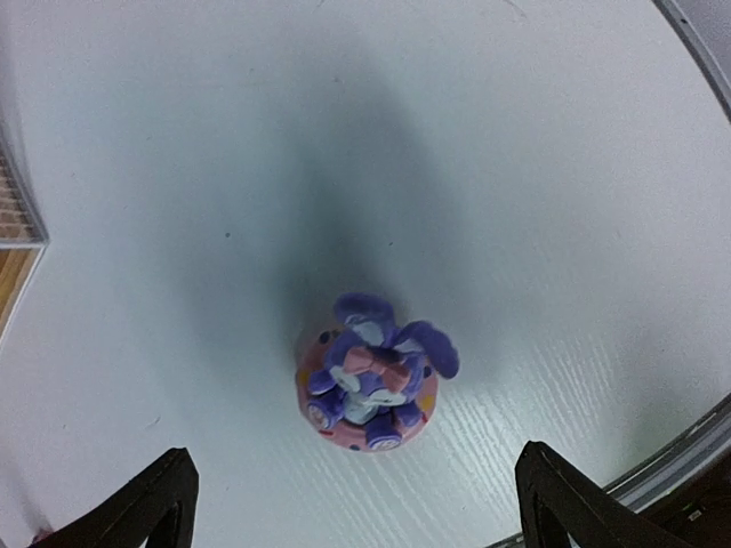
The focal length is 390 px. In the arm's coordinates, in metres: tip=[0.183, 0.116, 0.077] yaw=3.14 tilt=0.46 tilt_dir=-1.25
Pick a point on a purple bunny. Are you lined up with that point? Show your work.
Purple bunny: at (367, 387)
Spot straight below the gripper: (374, 412)
Gap right in the image ~ -0.002 m
Gap up in the image ~ 0.012 m
Image right, in the arm's axes = (cos(yaw), sin(yaw)) = (cos(3.14), sin(3.14)) = (-1.000, 0.002)
Image up, in the arm's axes = (-sin(yaw), cos(yaw)) = (-0.002, -1.000)
Move = gap right * image right + gap up * image up = -0.002 * (-1.000, 0.002) + 0.012 * (-0.002, -1.000) = (0.002, -0.012) m
Goal = tip + move = (0.183, 0.116) + (0.002, -0.012) = (0.185, 0.104) m
Length of the move = sqrt(0.002**2 + (-0.012)**2) = 0.012 m
Lined up (within 0.02 m)? 0.012 < 0.02, so yes
